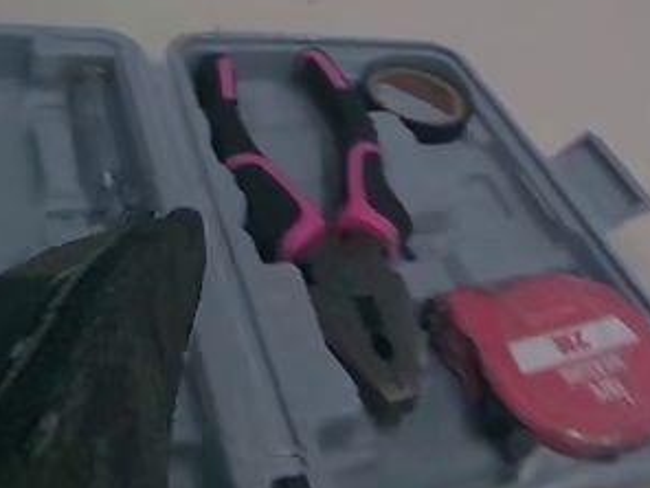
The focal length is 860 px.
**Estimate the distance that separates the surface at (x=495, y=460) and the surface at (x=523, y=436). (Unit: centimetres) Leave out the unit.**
1.0

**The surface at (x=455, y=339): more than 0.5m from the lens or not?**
no

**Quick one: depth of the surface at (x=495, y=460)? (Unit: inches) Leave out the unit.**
8.5

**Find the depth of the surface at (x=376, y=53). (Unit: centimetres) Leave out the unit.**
33.1

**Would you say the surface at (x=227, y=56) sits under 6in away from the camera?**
no

